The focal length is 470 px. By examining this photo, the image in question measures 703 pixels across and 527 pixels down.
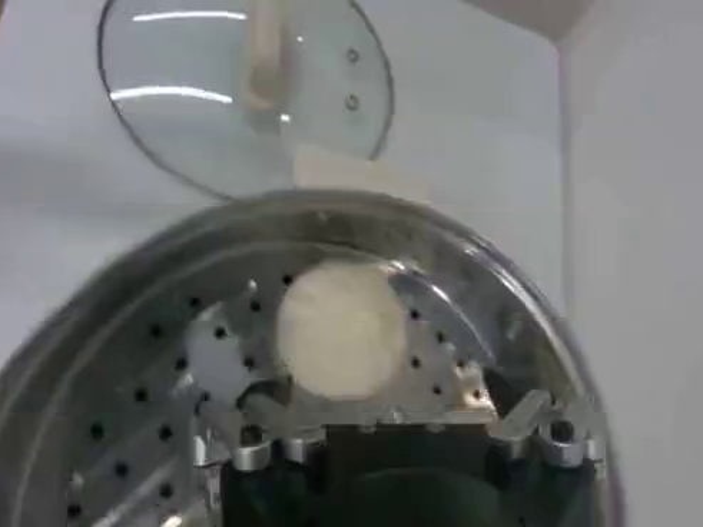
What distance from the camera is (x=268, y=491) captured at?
0.12 metres

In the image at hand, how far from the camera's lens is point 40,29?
43.3cm

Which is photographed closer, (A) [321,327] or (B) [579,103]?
(A) [321,327]

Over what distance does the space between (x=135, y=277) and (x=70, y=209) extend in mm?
257

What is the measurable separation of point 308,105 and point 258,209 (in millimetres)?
313

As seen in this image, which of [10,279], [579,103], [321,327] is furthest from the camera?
[579,103]

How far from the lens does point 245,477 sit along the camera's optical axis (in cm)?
11.8

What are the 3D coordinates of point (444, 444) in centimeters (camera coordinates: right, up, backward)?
(2.6, -5.0, -12.7)

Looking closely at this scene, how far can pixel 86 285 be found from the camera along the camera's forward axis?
183mm

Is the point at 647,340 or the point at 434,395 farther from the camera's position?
the point at 647,340

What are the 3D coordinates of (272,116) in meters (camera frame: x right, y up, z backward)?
(-0.079, 0.147, -0.473)

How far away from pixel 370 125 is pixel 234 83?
14.4 centimetres

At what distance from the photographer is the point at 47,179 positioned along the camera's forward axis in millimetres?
402

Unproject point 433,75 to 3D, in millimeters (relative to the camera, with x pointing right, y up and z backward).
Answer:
(96, 221, -548)

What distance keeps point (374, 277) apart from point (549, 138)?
427 millimetres

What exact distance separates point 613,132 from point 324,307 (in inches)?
17.72

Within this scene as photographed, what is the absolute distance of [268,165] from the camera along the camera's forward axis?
45.7 cm

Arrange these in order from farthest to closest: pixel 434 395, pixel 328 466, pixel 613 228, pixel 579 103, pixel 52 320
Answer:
pixel 579 103 > pixel 613 228 > pixel 434 395 > pixel 52 320 > pixel 328 466

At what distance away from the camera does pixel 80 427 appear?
227 millimetres

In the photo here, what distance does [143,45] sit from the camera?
1.495 feet

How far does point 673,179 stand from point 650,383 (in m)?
0.20

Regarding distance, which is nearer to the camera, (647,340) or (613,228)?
(647,340)

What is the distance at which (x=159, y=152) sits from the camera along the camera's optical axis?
1.415 ft
